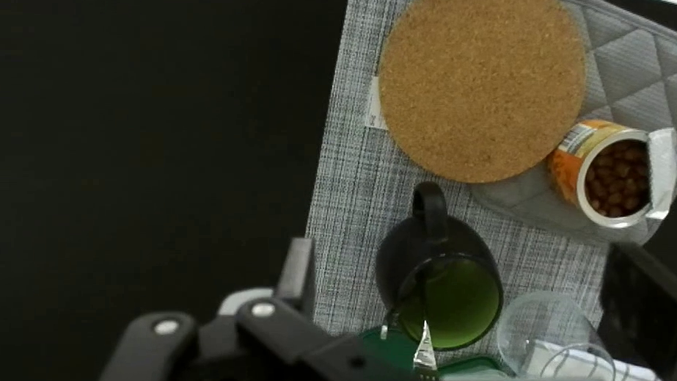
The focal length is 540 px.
1. I'd like to know which is nearer the camera: pixel (377, 374) or pixel (70, 127).
Pixel (377, 374)
2. Check which of pixel (499, 346) and the mug at (406, 252) is farther from the camera.
Pixel (499, 346)
3. Estimate depth: pixel (155, 225).
~50.0 cm
4. What distance separates pixel (155, 225) from the mug at (406, 252)?
~23.3 cm
5. What's the range from the camera to pixel (122, 258)?
~50.7 cm
6. Distance of pixel (27, 288) from the lens?
~51.0 cm
